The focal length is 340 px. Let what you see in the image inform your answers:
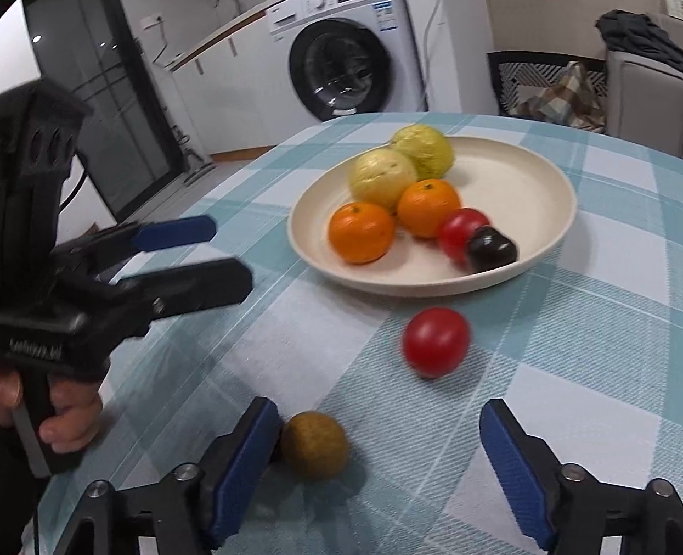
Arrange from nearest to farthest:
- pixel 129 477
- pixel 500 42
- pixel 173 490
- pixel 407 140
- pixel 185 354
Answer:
pixel 173 490
pixel 129 477
pixel 185 354
pixel 407 140
pixel 500 42

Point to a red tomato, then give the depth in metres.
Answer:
(458,228), 0.172 metres

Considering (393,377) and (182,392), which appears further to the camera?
(182,392)

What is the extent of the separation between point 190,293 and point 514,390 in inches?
5.48

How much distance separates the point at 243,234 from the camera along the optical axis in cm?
30.5

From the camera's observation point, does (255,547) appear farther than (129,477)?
No

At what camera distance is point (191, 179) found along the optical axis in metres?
2.17

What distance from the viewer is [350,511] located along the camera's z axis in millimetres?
110

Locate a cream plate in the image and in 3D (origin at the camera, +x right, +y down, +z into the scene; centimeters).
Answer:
(538, 183), at (14.3, -7.5, 21.3)

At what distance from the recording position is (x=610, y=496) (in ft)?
0.16

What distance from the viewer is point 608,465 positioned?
0.280 feet

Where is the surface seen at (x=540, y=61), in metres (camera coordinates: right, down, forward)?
(0.804, -0.975, 1.042)

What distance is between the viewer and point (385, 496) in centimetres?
11.1

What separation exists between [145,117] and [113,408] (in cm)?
240.6

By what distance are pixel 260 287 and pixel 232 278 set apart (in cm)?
10.6

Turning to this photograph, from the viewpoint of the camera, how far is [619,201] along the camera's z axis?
0.643 ft

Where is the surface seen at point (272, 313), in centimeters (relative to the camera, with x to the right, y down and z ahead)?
(-4.4, 2.2, 21.1)

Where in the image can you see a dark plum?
(490, 250)

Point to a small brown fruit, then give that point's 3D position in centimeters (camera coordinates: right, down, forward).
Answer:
(313, 445), at (-1.1, 6.1, 11.2)

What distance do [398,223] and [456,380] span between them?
12.4 cm

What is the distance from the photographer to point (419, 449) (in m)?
0.12
